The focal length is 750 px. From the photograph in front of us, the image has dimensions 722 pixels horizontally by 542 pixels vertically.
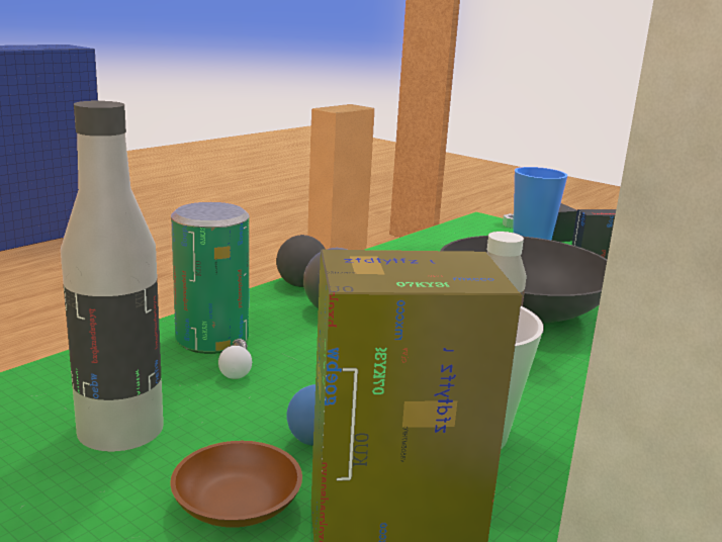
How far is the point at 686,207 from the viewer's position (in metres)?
0.197

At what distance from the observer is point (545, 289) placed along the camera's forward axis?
835mm

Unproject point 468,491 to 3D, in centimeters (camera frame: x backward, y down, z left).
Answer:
(-40.2, 11.8, -5.8)

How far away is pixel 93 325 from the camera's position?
482mm

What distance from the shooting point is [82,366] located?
0.495 metres

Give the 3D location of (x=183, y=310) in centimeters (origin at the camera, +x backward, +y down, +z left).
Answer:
(-64.7, 3.4, 15.3)

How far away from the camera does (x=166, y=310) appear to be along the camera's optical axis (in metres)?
2.857

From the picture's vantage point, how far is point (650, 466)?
0.717ft

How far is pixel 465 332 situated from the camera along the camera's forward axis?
14.48 inches

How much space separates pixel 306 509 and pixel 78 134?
0.891ft

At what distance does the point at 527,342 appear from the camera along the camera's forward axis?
499mm

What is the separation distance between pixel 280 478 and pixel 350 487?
0.342ft

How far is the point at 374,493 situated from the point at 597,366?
19.8cm

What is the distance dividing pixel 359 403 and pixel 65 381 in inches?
12.86

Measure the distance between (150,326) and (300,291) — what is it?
31.4cm

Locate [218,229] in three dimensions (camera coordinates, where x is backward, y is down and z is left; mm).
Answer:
(-618, -35, 117)

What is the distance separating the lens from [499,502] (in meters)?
0.486

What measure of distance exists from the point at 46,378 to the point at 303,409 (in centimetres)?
23.2
